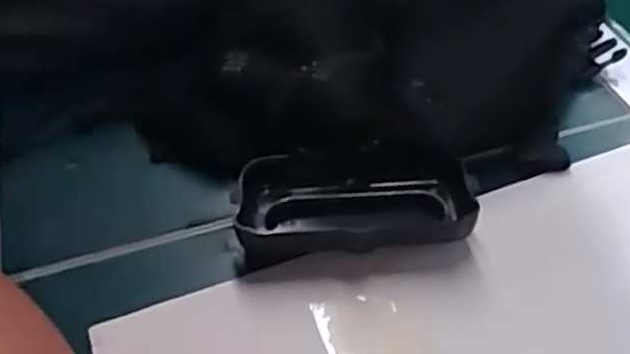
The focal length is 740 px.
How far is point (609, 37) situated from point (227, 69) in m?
0.241

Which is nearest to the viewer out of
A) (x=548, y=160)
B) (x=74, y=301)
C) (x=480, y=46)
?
(x=74, y=301)

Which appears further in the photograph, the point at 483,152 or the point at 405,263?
the point at 483,152

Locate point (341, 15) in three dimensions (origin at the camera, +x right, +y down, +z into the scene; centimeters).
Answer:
(1.7, -9.7, 44.2)

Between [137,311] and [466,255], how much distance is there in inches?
5.82

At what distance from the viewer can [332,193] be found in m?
0.376

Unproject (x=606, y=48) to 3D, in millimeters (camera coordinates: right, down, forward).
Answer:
(186, -82, 451)

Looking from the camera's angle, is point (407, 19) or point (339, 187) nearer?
point (339, 187)

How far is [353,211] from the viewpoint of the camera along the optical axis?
1.225 feet

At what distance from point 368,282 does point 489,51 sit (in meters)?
0.171

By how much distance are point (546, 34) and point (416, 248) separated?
18.3 centimetres

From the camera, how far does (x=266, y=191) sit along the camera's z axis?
38.1 centimetres

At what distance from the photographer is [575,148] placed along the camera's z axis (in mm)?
401

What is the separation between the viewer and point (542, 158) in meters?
0.394

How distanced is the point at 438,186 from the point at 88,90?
0.692ft

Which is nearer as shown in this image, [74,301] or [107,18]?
[74,301]

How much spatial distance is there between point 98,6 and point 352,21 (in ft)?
0.480

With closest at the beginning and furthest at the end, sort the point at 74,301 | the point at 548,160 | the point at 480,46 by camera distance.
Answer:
the point at 74,301, the point at 548,160, the point at 480,46

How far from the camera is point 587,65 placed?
0.445 m

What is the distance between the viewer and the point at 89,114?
43.7 centimetres

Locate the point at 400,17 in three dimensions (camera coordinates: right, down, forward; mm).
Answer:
(52, -97, 441)

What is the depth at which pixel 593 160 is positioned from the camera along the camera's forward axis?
395mm

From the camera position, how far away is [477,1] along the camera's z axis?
45.9cm
